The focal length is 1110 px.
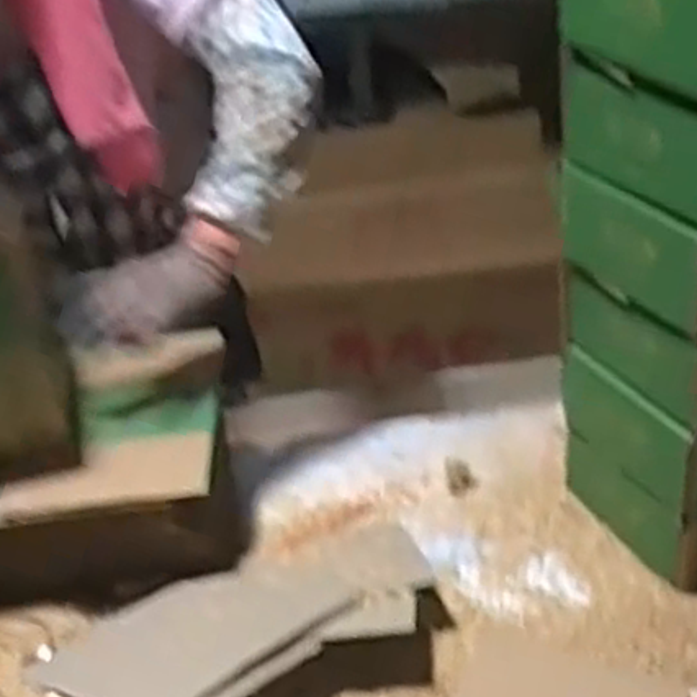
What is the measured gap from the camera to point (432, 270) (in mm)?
2093

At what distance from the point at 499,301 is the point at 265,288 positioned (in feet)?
1.419

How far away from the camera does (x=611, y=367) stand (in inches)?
40.01

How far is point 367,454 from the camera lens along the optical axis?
1272 mm

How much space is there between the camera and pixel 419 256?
6.867 feet

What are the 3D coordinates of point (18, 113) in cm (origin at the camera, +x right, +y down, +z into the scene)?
(-33.4, -23.6, 120.4)

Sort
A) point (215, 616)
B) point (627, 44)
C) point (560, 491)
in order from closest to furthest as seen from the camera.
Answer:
1. point (627, 44)
2. point (215, 616)
3. point (560, 491)

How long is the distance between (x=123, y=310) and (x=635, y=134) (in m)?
0.500

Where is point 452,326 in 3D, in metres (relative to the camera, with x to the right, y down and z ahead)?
(0.197, -0.040, 2.096)

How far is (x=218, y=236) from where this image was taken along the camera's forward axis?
115.9 cm

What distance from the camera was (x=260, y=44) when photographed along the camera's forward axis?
45.86 inches

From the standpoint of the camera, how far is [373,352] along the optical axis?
2.116m

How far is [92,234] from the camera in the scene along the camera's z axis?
1.259m

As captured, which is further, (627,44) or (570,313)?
(570,313)

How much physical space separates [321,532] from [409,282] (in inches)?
40.29

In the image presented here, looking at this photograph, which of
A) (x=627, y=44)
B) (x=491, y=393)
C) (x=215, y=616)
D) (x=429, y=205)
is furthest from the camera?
(x=429, y=205)

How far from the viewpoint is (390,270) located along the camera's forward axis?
209.7cm

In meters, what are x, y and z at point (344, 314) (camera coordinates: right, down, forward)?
(-0.005, -0.060, 2.108)

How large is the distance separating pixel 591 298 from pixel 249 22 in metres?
0.449

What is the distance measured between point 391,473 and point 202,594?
29.3 cm

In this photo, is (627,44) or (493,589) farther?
(493,589)

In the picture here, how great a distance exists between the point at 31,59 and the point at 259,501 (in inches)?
19.74

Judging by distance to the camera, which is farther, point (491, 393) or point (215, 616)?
point (491, 393)
